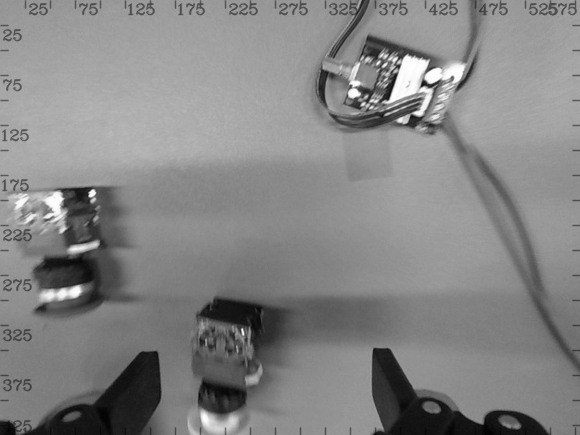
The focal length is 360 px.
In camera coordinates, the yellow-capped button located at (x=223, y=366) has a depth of 20.2 centimeters.
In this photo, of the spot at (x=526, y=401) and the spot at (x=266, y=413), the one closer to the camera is the spot at (x=526, y=401).
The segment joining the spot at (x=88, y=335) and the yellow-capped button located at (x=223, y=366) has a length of 11.4 centimeters.
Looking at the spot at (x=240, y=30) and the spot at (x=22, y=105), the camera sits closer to the spot at (x=240, y=30).
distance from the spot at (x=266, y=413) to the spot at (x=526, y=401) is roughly 15.6 centimeters
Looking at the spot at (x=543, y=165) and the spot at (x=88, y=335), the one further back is the spot at (x=88, y=335).
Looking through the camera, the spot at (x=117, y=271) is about 23.5 centimeters away.
